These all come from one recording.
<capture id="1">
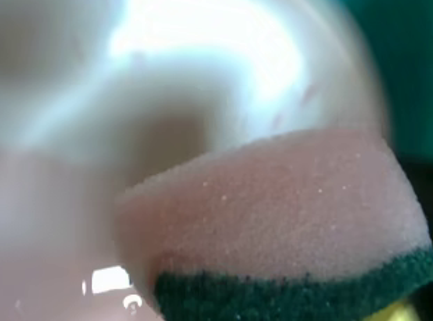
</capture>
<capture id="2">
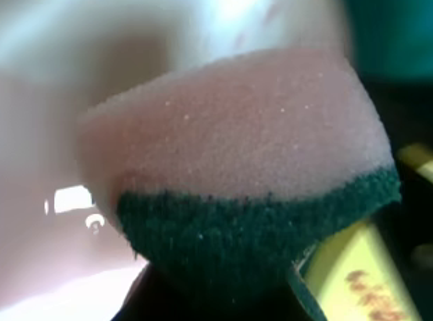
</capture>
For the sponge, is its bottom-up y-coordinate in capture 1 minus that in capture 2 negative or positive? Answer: Negative.
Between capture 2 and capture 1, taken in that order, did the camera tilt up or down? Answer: Up.
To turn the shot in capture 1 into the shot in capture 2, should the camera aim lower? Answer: Yes.
